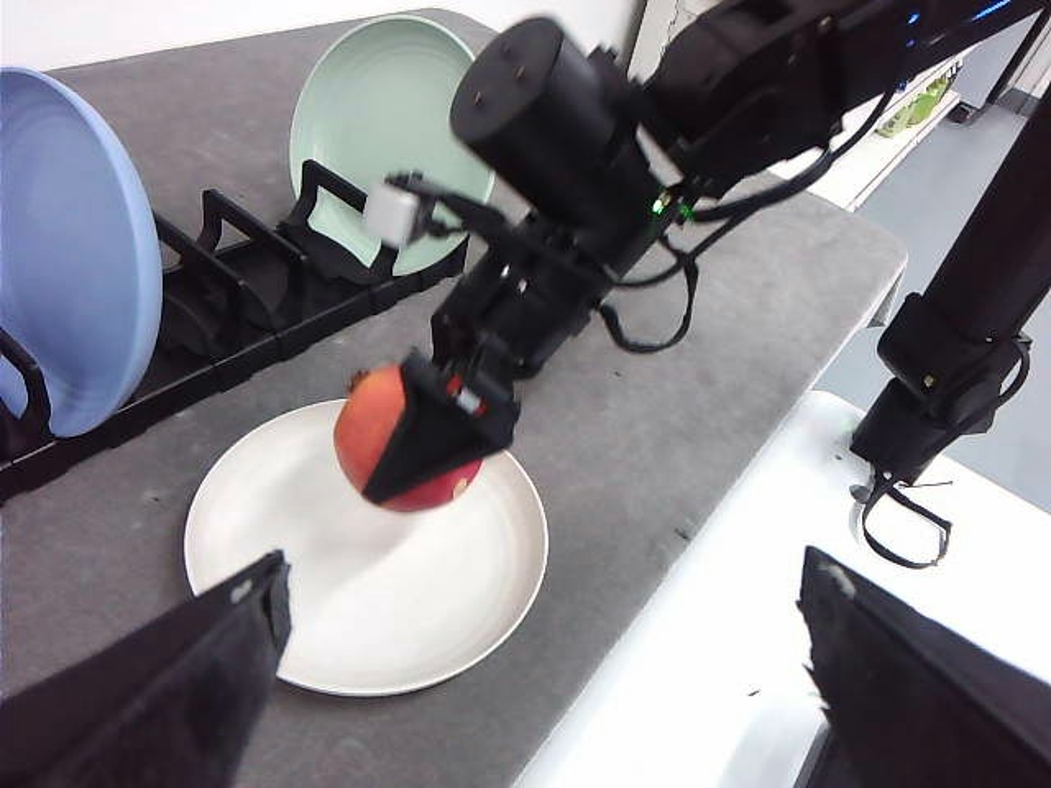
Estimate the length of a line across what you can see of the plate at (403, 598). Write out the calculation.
Actual size ≈ 19.8 cm
Edges: (192, 503), (527, 608)
Apparent size = √((527 − 192)² + (608 − 503)²) = 351 px
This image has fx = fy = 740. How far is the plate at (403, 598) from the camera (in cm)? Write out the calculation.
Depth = focal length × actual size ÷ apparent size = 740 × 19.8 ÷ 351 = 41.7 cm
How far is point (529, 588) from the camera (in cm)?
43.8
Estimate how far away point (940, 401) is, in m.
0.522
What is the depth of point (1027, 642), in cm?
51.0
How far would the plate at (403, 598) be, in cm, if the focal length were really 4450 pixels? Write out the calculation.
Depth = focal length × actual size ÷ apparent size = 4450 × 19.8 ÷ 351 = 251.0 cm
